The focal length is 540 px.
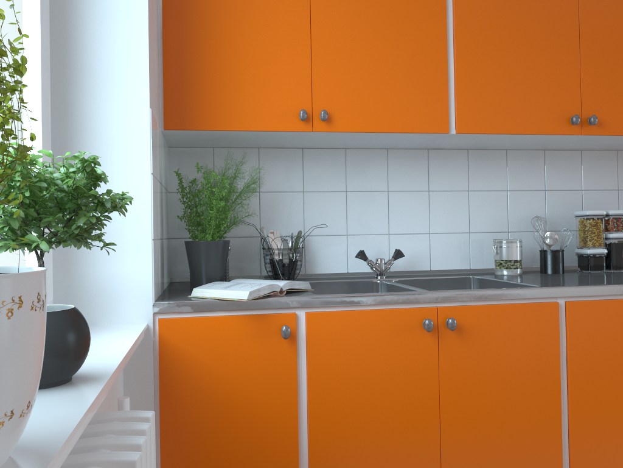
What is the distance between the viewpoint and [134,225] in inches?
59.9

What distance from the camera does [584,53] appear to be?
2.10 metres

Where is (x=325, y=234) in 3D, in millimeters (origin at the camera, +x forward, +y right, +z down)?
(2293, 127, 27)

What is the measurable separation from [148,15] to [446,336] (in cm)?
130

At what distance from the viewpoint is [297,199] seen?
2276 millimetres

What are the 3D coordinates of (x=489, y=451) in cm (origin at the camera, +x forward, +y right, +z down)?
(168, 61, 70)

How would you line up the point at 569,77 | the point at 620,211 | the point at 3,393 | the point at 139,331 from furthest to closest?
the point at 620,211
the point at 569,77
the point at 139,331
the point at 3,393

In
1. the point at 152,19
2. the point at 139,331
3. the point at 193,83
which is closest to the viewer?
the point at 139,331

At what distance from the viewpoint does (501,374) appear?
1.69 meters

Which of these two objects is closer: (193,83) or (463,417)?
(463,417)

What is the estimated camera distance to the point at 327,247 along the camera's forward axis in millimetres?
2294

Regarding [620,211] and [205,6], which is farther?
[620,211]

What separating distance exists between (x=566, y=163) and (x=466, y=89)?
2.58 feet

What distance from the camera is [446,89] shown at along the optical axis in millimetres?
2007

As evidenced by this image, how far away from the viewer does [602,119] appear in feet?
6.92

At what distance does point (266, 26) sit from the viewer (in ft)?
6.24

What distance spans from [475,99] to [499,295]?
0.77 m

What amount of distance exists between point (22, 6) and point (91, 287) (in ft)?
2.38

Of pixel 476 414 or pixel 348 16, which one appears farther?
pixel 348 16

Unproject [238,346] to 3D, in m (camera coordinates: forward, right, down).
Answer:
(1.56, -0.17, 0.34)

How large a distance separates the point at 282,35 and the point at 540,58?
3.28ft

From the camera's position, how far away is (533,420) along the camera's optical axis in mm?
1705

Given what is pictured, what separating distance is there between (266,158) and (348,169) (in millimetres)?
359
